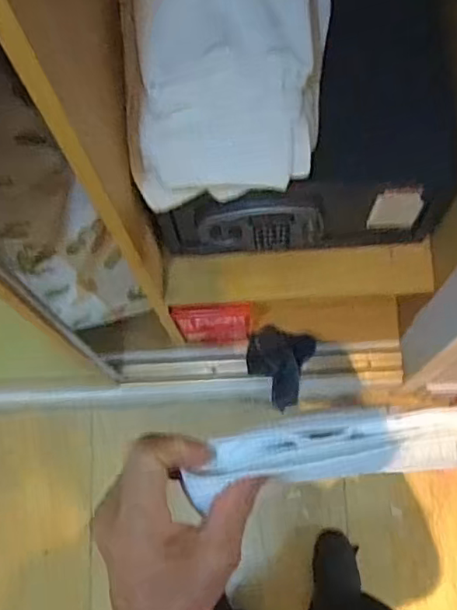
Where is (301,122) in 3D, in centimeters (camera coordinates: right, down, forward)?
(9.1, -21.1, 73.3)

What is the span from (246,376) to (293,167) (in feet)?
1.738

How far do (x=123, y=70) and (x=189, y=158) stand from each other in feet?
0.435

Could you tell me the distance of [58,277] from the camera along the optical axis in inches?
36.63

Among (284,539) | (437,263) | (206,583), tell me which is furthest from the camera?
(284,539)

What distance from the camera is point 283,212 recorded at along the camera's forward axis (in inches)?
33.64

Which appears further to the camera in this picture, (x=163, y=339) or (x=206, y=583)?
(x=163, y=339)

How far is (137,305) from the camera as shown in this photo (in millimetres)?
1110

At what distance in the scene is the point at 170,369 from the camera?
1173mm

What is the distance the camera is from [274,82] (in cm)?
72.0

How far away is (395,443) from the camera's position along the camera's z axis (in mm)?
299

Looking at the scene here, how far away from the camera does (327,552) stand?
1.083 metres

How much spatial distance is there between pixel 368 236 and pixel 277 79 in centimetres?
30.2

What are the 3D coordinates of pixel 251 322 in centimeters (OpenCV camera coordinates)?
(4.9, 4.0, 118.8)

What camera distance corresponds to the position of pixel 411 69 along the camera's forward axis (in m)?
0.816

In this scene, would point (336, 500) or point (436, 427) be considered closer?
point (436, 427)

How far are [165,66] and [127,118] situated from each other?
9.3cm

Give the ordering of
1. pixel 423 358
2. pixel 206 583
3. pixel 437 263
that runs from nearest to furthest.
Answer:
pixel 206 583 < pixel 437 263 < pixel 423 358

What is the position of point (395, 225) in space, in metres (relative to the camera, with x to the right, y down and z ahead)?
(0.256, -0.116, 0.894)

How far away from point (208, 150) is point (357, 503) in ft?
2.529

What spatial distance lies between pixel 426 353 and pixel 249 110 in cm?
54.0

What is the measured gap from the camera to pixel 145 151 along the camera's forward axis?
0.739 metres
